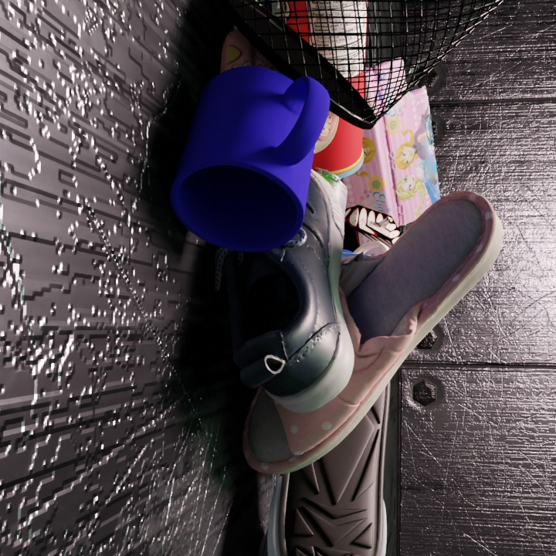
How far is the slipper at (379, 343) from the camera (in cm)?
54.1
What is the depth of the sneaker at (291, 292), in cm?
51.8
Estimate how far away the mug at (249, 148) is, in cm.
43.3
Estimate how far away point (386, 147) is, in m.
0.88
